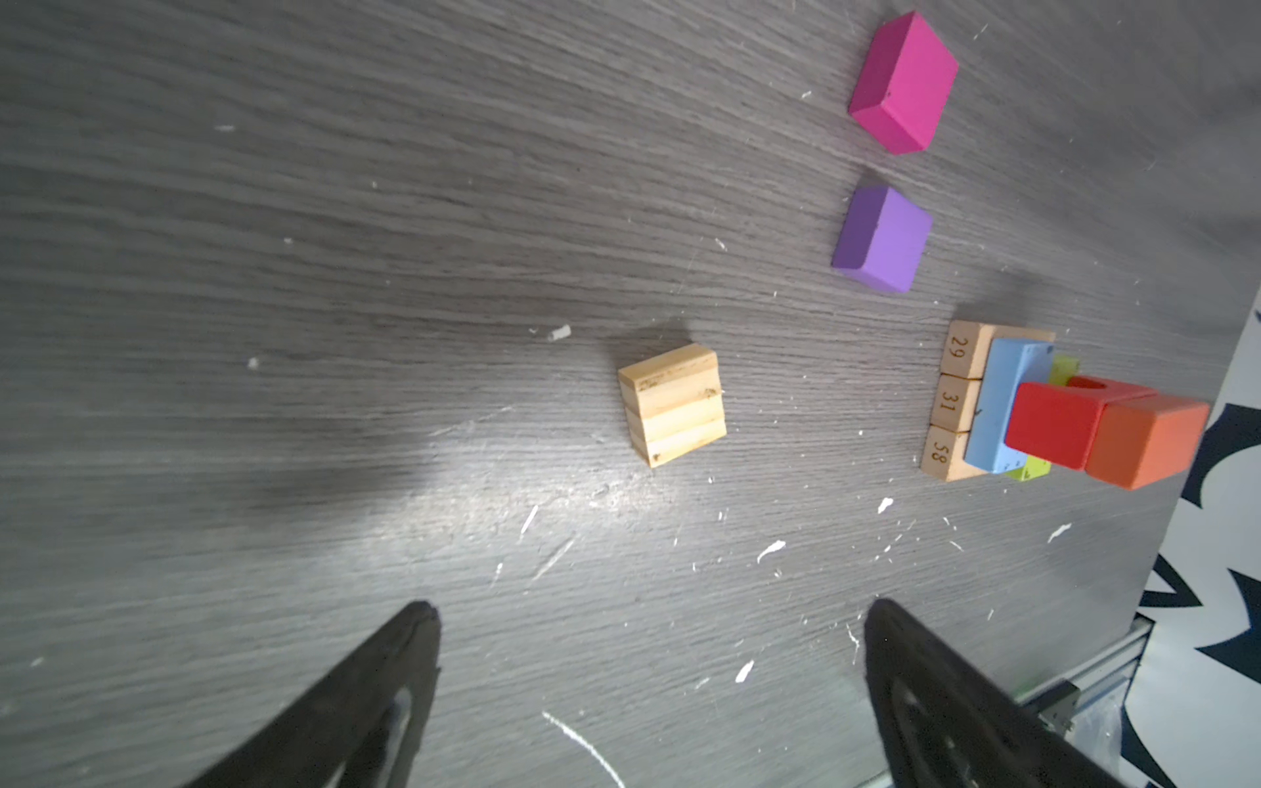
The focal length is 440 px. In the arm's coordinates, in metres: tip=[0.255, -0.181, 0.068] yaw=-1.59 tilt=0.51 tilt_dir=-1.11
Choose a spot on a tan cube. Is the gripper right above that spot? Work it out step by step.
Tan cube: pixel (672, 401)
Spot straight below the gripper: (561, 501)
Error right in the image ≈ 0.032 m
Error up in the image ≈ 0.032 m
Image right, in the arm's axes = (cos(yaw), sin(yaw)) = (cos(-1.59), sin(-1.59)) = (-0.019, -1.000)
Image up, in the arm's axes = (-sin(yaw), cos(yaw)) = (1.000, -0.019)
Move = error right × image right + error up × image up = 0.032 × (-0.019, -1.000) + 0.032 × (1.000, -0.019) = (0.031, -0.033) m
Goal = tip + move = (0.255, -0.181) + (0.031, -0.033) = (0.286, -0.214) m
Length of the move = √(0.031² + (-0.033)²) = 0.045 m
Lined up (within 0.02 m)? 0.045 ≥ 0.02, so no
